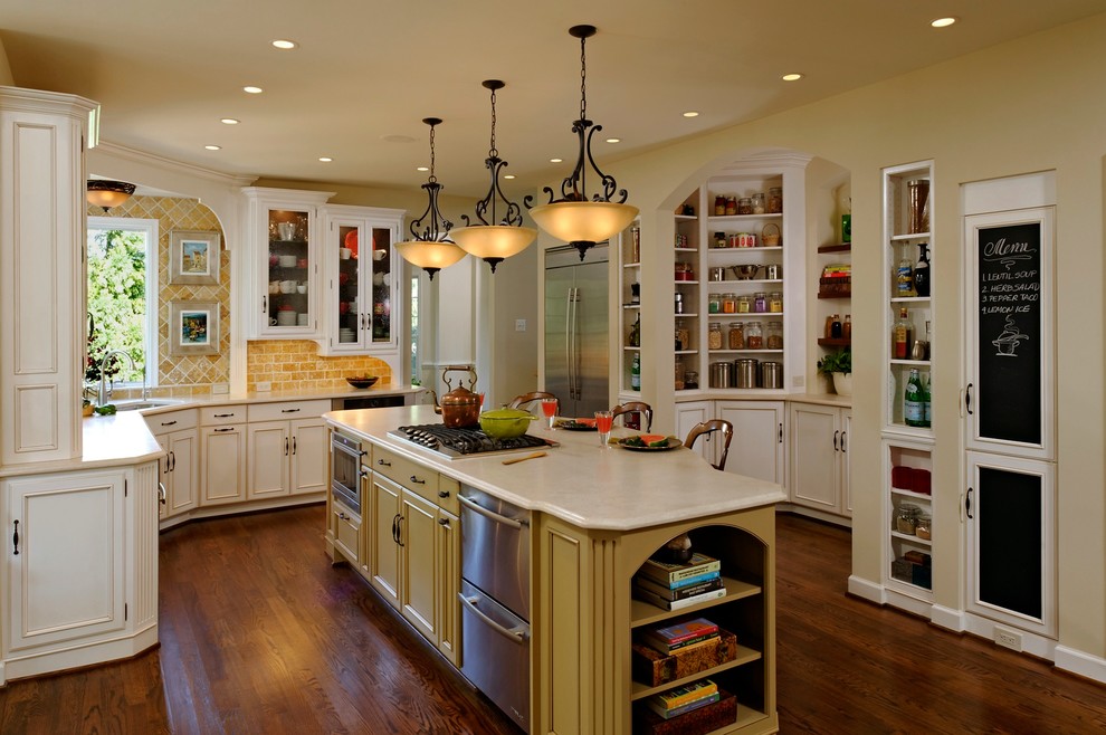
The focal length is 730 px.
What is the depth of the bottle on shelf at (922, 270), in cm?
366.3
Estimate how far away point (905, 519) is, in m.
3.770
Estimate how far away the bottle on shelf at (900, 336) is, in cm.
376.8
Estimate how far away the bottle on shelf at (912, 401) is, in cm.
369.7
